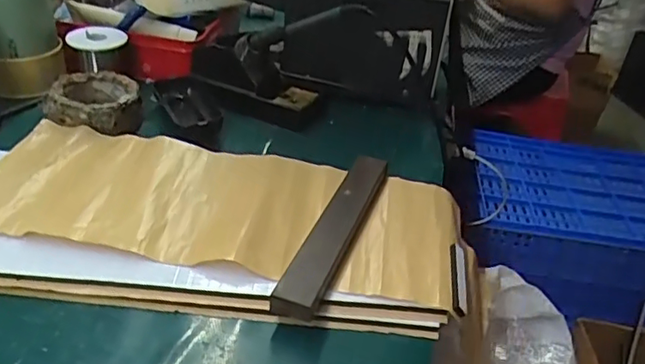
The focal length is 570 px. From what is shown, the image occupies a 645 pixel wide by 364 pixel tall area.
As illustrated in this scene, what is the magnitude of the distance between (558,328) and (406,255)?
2.125 feet

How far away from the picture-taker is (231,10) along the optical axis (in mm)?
749

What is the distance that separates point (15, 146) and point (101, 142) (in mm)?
73

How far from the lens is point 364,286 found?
1.360 ft

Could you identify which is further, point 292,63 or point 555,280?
point 555,280

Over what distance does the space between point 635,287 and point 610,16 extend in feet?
5.948

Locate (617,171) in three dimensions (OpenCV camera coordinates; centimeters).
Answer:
(67.3, -2.4, 129.7)

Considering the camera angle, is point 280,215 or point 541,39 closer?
point 280,215

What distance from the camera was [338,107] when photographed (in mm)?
665

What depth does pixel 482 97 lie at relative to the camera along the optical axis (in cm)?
137.6

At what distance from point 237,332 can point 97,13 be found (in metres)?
0.451

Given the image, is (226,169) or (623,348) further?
(623,348)

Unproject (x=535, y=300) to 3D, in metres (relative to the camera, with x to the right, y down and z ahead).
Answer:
(0.364, 0.201, 0.971)

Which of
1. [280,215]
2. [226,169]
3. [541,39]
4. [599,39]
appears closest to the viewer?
[280,215]

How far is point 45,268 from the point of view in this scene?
0.401m

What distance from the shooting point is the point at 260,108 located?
622mm

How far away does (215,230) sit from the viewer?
44.5 centimetres

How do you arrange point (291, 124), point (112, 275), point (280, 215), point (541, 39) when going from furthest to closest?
point (541, 39) > point (291, 124) > point (280, 215) > point (112, 275)

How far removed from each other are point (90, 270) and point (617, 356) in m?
1.011

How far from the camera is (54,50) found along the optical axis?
2.035 ft

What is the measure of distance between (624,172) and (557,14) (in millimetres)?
389

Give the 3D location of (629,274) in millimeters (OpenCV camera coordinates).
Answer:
(588, 176, 1089)

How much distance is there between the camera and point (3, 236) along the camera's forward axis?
0.413 meters
